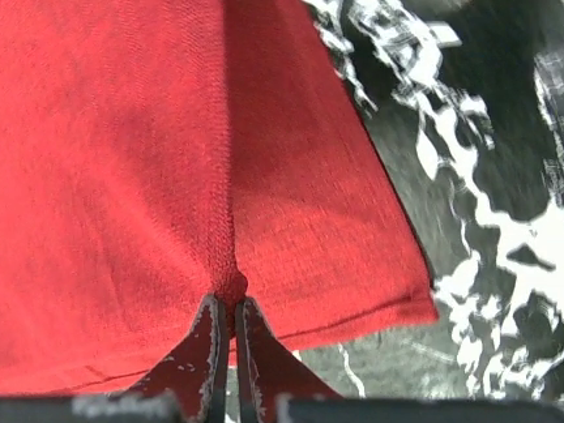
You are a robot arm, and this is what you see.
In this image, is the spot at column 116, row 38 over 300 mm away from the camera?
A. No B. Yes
A
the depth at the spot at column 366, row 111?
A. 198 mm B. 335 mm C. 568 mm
A
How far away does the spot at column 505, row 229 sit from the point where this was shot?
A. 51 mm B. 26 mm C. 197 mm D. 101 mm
C
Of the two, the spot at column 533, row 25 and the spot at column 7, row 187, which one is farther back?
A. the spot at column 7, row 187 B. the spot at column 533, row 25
A
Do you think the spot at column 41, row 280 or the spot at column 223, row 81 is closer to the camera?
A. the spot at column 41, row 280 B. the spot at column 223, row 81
B
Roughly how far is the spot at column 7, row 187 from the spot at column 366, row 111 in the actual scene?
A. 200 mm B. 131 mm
A
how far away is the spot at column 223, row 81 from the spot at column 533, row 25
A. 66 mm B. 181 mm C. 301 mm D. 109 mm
D
